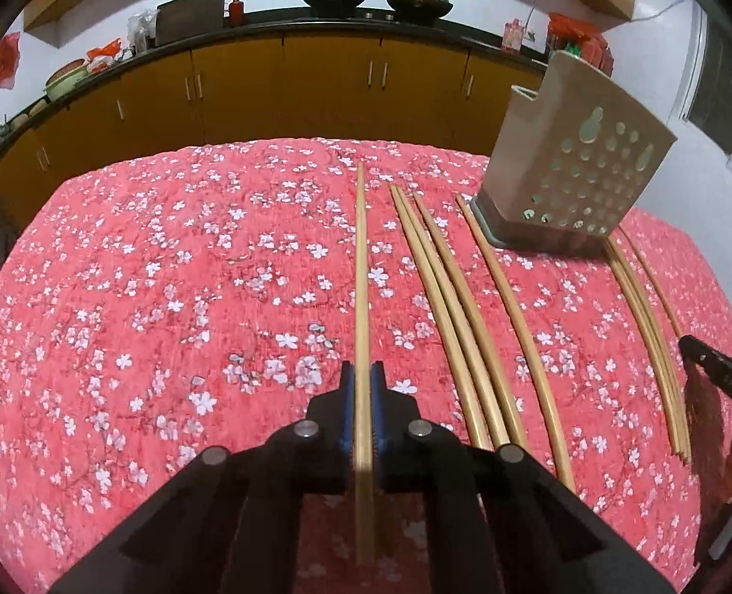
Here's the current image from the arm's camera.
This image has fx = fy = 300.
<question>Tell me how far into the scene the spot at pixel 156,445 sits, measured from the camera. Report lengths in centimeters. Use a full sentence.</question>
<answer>The camera depth at the spot at pixel 156,445 is 9.5 centimeters.</answer>
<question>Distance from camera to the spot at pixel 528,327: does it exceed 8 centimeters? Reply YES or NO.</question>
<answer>YES</answer>
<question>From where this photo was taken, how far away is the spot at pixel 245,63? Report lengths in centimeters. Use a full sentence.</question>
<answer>The range from the camera to the spot at pixel 245,63 is 81.6 centimeters.</answer>
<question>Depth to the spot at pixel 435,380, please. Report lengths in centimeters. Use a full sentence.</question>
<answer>The estimated depth of the spot at pixel 435,380 from the camera is 13.2 centimeters.</answer>
